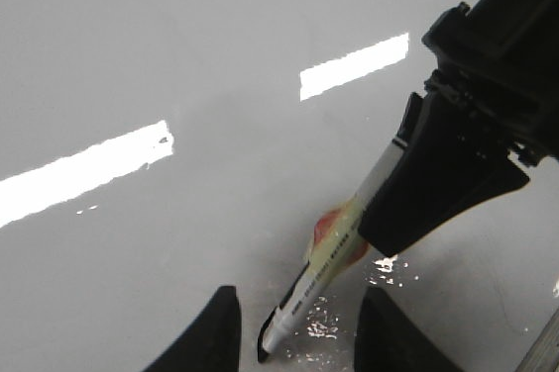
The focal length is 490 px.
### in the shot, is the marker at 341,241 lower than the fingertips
No.

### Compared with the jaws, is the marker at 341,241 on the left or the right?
From what I can see, right.

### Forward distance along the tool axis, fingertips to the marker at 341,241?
Close to 0.115 m.

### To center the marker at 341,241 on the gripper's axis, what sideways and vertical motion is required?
Move 0.023 m to the right and 0.039 m down.

